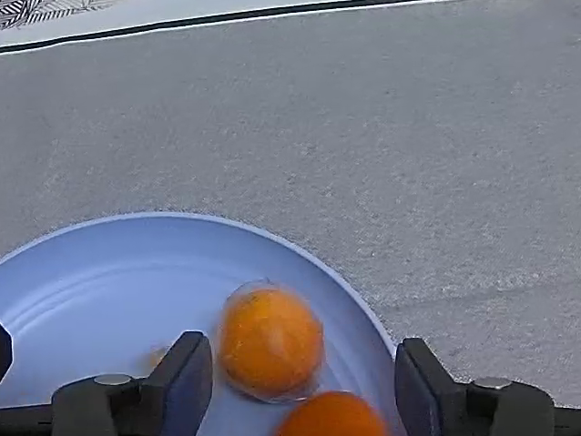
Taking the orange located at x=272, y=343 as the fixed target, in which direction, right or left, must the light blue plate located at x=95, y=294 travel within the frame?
Right.
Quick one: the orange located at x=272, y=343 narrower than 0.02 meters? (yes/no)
No.
